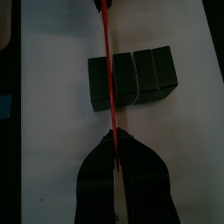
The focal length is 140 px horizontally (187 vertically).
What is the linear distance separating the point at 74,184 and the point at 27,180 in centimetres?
5.5

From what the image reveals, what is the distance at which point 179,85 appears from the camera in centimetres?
17.8

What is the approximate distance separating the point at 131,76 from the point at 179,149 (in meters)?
0.091

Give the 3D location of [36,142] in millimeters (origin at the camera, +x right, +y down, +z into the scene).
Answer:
(-92, 25, 164)

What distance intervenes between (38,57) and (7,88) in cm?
5.1

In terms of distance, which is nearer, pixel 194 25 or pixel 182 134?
pixel 182 134

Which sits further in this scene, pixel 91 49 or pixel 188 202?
pixel 91 49

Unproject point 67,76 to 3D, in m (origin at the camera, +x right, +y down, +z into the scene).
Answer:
(-0.059, -0.038, 0.178)

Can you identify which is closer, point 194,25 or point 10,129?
point 10,129

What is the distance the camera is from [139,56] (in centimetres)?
14.4

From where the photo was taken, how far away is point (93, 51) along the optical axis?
18.5cm

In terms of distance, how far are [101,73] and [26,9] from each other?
15.0 cm

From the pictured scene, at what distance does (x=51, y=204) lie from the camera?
0.152m

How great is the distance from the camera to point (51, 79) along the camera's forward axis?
17.8cm

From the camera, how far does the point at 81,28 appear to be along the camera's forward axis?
0.191 m

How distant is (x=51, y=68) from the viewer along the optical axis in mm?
180

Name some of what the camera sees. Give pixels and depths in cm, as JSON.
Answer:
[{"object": "white board", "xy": [53, 131], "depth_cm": 16.6}, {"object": "sushi roll", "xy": [144, 77], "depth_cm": 14.0}]

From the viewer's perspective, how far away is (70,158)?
161 millimetres
